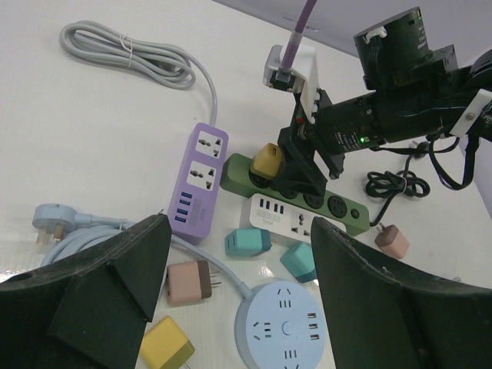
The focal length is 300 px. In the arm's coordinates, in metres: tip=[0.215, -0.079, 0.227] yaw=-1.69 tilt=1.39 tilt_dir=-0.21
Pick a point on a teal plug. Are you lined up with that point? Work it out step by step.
Teal plug: at (244, 241)
Spot straight below the gripper: (156, 285)
Offset right in the picture: about 0.088 m
Offset up in the picture: about 0.051 m
Picture right, in the arm's axes = (cos(yaw), sin(yaw)) = (cos(-1.69), sin(-1.69)) = (-0.119, -0.993)
Picture up, in the arm's axes = (-sin(yaw), cos(yaw)) = (0.993, -0.119)
Move = offset right * picture right + offset up * picture up = 0.088 * (-0.119, -0.993) + 0.051 * (0.993, -0.119) = (0.040, -0.093) m
Goal = tip + move = (0.215, -0.079) + (0.040, -0.093) = (0.255, -0.172) m
Length of the move = sqrt(0.040^2 + (-0.093)^2) = 0.101 m
Lined up (within 0.02 m)? 0.101 >= 0.02, so no
